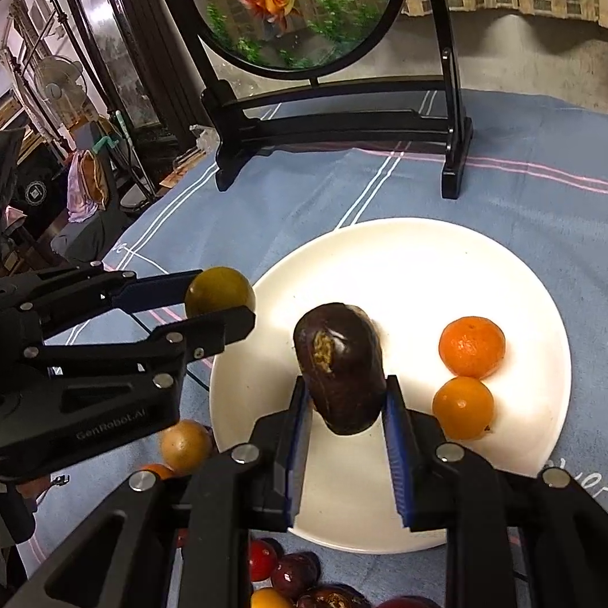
**distance from camera to the dark brown passion fruit @ (340, 368)? [cm] A rough figure will do.**
10 cm

**More than 6 cm wide: is that true of the dark brown passion fruit @ (340, 368)? Reply YES or NO.**
NO

**dist the plate @ (410, 266) to the dark brown passion fruit @ (340, 368)? [cm] A rough figure will do.**
21 cm

**Looking at this picture, how long is the dark brown passion fruit @ (340, 368)? [cm] A rough figure will do.**
4 cm

**Find the depth of the plate @ (410, 266). [cm] A rough figure will do.**
29 cm

